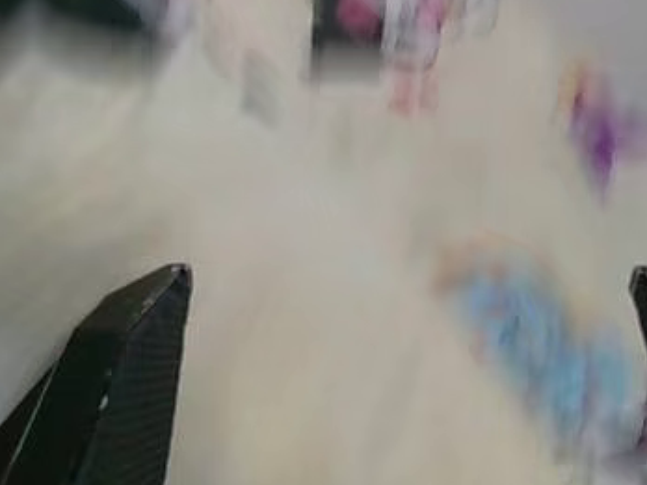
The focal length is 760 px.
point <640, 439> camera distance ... 40.5 cm.
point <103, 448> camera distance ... 7.8 cm.
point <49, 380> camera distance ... 8.2 cm.
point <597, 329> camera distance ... 44.2 cm.
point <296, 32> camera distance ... 49.2 cm.
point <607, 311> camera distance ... 45.8 cm.
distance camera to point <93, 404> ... 7.9 cm.
